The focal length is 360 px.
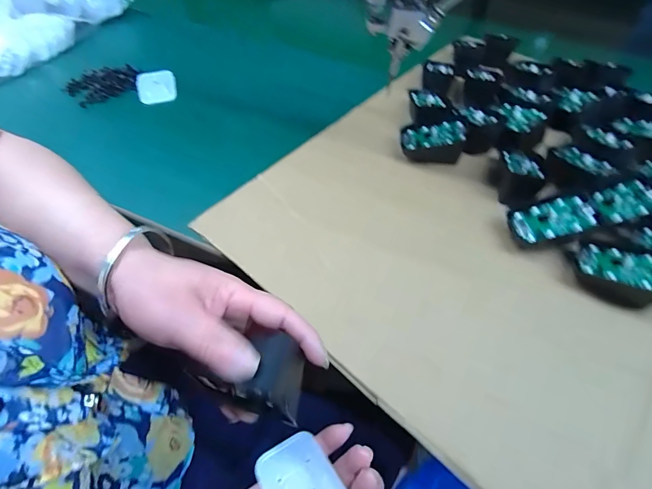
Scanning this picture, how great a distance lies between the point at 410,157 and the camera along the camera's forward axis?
1.287 feet

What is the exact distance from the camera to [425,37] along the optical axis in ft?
0.97

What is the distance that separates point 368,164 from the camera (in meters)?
0.40

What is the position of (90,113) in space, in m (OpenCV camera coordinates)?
(-0.292, -0.162, 0.446)

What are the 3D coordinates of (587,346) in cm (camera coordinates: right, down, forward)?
(20.5, 8.0, 28.2)

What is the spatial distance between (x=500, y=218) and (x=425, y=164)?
98 mm

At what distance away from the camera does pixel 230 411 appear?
0.24 m

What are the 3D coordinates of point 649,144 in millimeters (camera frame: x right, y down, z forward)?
(333, -103, 371)

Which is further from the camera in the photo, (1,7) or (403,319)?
(1,7)

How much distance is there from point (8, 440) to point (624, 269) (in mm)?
415

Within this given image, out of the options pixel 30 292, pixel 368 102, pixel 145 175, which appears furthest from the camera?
pixel 368 102

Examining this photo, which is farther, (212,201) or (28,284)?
(212,201)

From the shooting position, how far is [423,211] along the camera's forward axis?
1.175 feet

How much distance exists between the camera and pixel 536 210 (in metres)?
0.33

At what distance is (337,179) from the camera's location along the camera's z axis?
37.8 cm

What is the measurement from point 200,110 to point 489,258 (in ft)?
1.24

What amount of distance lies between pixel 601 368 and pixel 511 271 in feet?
0.31

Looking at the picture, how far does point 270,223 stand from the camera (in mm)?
345

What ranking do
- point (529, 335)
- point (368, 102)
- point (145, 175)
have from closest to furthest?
point (529, 335) → point (145, 175) → point (368, 102)

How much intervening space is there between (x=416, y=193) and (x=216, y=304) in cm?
23.8

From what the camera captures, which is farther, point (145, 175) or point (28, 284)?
point (145, 175)

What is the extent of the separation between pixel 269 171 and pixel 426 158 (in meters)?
0.17

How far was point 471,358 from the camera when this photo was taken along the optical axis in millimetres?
276
